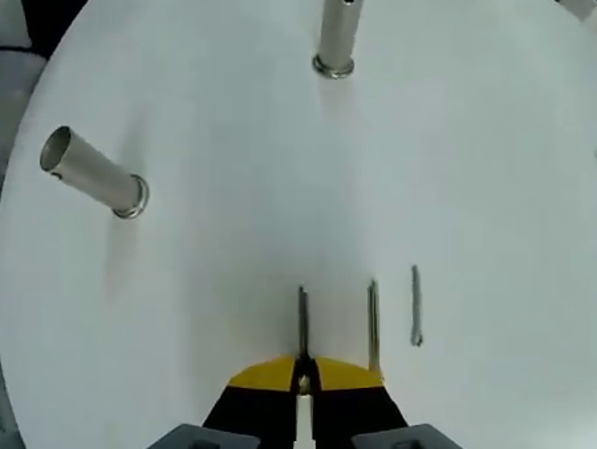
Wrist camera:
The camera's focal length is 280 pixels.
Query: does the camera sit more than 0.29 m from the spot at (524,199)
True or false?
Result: false
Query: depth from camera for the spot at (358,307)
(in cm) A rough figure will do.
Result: 12
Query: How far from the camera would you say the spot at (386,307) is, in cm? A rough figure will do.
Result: 12
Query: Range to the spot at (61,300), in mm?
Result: 121
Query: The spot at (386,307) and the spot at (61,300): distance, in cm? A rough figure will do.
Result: 18
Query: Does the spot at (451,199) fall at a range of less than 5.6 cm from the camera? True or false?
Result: false
